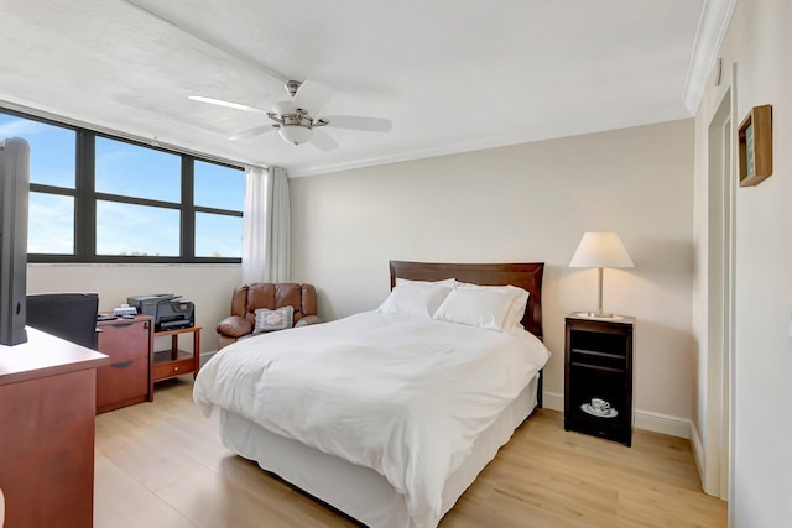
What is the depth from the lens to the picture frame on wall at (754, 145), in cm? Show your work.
Edges: (755, 106), (754, 186)
True span across the view ≈ 26.0 cm
Span in pixels = √((755 - 754)² + (186 - 106)²) = 80 px
Focal length ≈ 370 px
Distance = focal length × true span / span in pixels = 370 × 26.0 / 80 = 120.2 cm
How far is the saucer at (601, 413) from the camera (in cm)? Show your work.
Edges: (580, 407), (618, 414)
True span across the view ≈ 29.5 cm
Span in pixels = √((618 - 580)² + (414 - 407)²) = 39 px
Distance = focal length × true span / span in pixels = 370 × 29.5 / 39 = 279.9 cm
